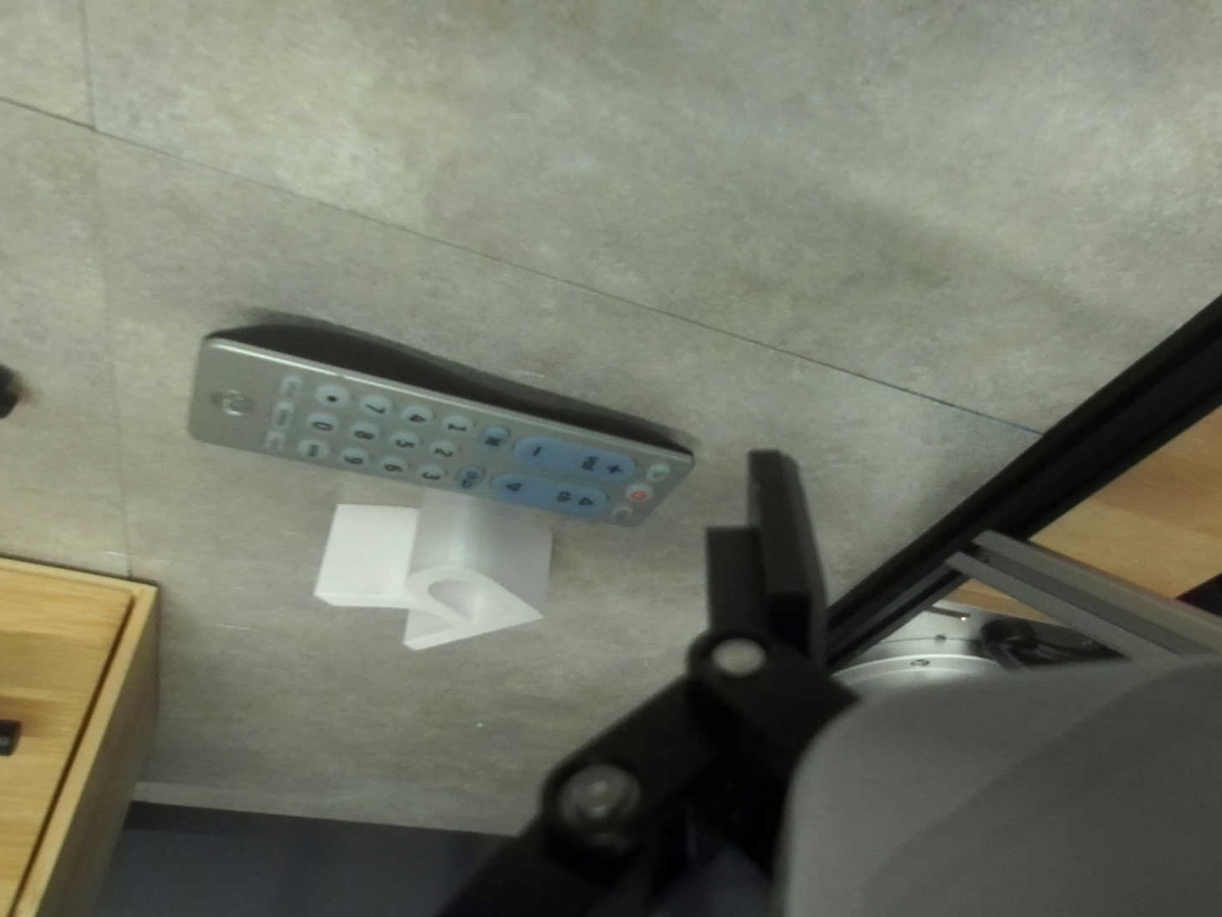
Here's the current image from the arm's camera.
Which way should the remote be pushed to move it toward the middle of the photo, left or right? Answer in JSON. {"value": "right"}
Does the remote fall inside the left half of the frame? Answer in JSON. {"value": "yes"}
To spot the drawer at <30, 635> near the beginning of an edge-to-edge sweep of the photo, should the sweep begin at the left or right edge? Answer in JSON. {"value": "left"}
